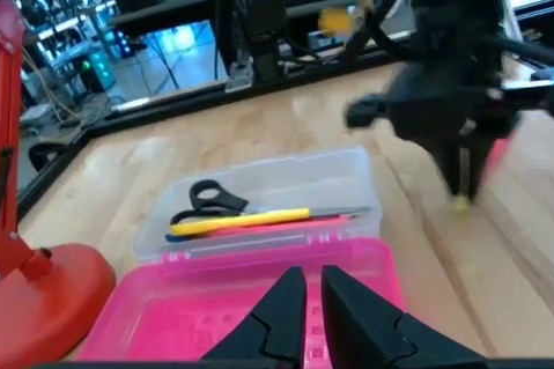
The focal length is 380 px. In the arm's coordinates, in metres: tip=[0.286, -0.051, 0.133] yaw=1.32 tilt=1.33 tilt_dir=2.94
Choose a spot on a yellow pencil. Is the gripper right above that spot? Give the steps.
Yellow pencil: pixel (245, 220)
Where the gripper would land: below the image
Offset right in the image ≈ -0.062 m
Offset up in the image ≈ 0.202 m
Image right, in the arm's axes = (cos(yaw), sin(yaw)) = (cos(1.32), sin(1.32)) = (0.248, 0.969)
Image up, in the arm's axes = (-sin(yaw), cos(yaw)) = (-0.969, 0.248)
Move = offset right * image right + offset up * image up = -0.062 * (0.248, 0.969) + 0.202 * (-0.969, 0.248) = (-0.211, -0.010) m
Goal = tip + move = (0.286, -0.051) + (-0.211, -0.010) = (0.075, -0.061) m
Distance to move = sqrt((-0.211)^2 + (-0.010)^2) = 0.211 m
Lined up (within 0.02 m)? 0.211 >= 0.02, so no
